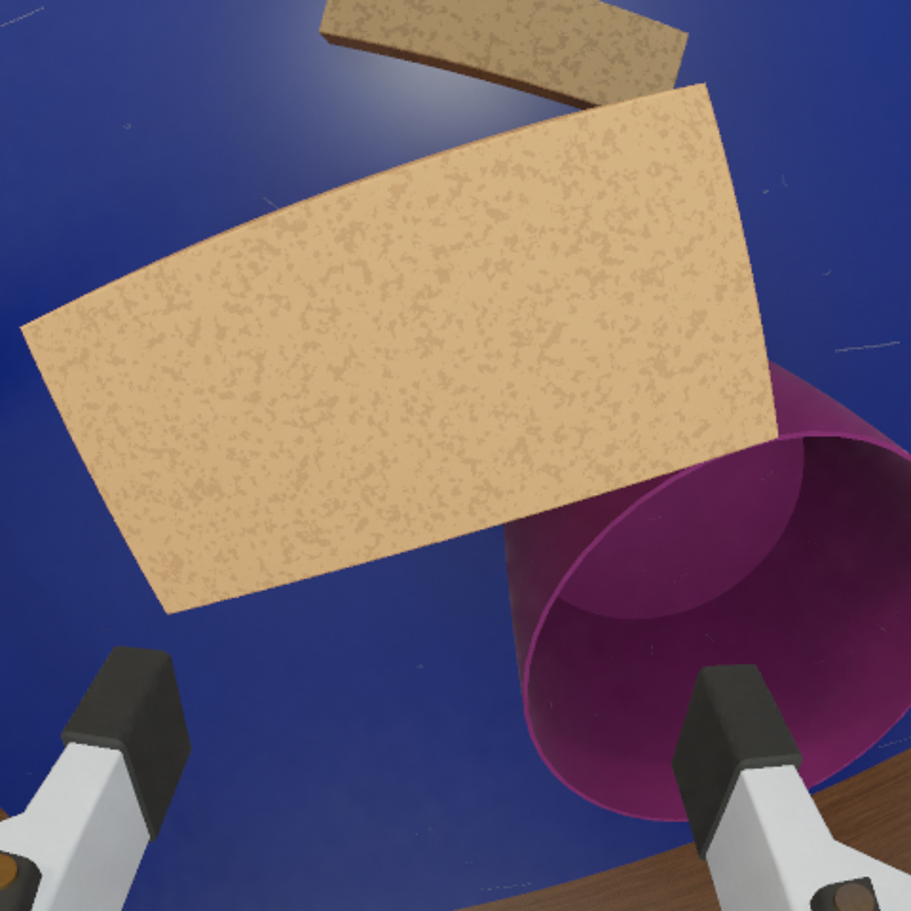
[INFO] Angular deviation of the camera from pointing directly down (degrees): 24
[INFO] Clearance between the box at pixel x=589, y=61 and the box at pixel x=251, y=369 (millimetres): 10
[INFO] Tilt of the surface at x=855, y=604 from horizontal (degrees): 88
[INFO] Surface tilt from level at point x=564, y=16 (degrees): 0
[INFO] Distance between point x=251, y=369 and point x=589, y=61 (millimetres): 244
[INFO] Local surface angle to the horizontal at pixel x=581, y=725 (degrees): 89
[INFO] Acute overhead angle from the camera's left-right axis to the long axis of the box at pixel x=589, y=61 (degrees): 16
